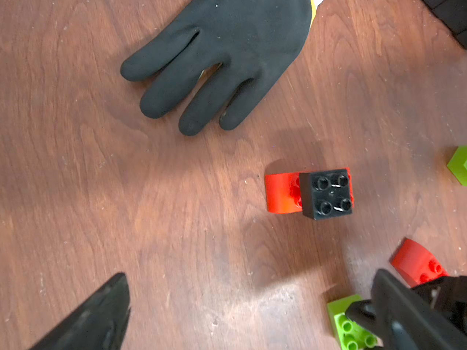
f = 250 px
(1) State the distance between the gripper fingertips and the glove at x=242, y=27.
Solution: 19.4 cm
